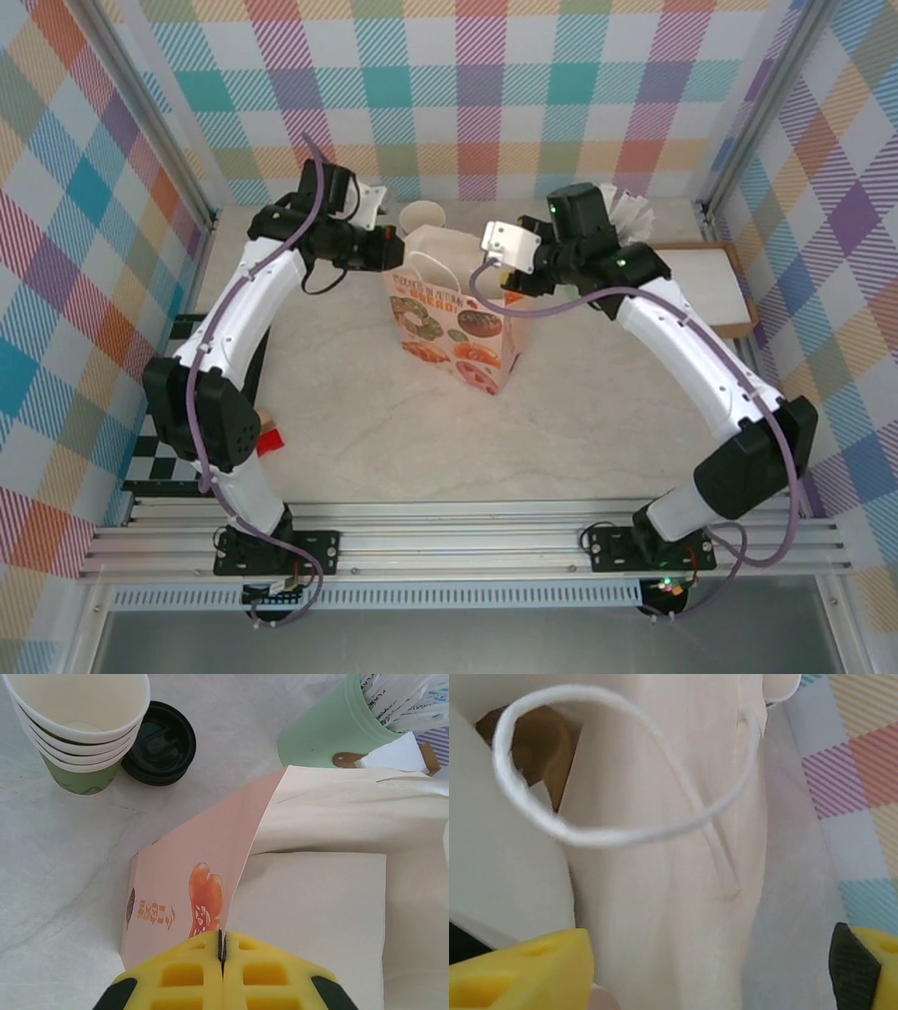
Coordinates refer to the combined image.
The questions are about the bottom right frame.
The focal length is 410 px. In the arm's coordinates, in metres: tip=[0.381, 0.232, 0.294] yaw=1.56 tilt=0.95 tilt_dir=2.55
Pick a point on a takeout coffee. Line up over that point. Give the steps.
Takeout coffee: at (536, 755)
Going straight down, the gripper lands at: (489, 928)
Error right in the picture ≈ 0.017 m
Error up in the picture ≈ 0.141 m
Picture right, in the arm's axes = (cos(yaw), sin(yaw)) = (cos(1.56), sin(1.56)) = (0.011, 1.000)
Picture up, in the arm's axes = (-sin(yaw), cos(yaw)) = (-1.000, 0.011)
Move = error right × picture right + error up × picture up = 0.017 × (0.011, 1.000) + 0.141 × (-1.000, 0.011) = (-0.141, 0.019) m
New position = tip + move = (0.381, 0.232) + (-0.141, 0.019) = (0.240, 0.251) m
Distance to move = √((-0.141)² + 0.019²) = 0.142 m
Lined up before moving (within 0.02 m)? 0.142 ≥ 0.02, so no
